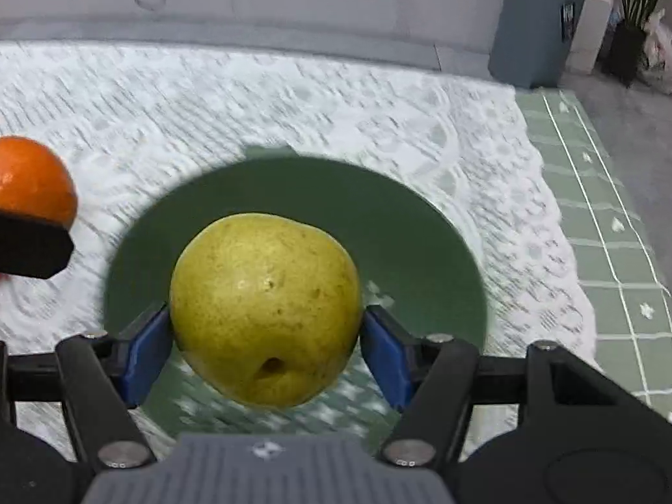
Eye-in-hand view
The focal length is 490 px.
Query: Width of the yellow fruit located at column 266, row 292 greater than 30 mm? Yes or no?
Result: Yes
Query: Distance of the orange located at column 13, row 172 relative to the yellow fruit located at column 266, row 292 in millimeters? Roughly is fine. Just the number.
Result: 89
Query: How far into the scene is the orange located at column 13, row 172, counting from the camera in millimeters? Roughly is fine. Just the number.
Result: 141
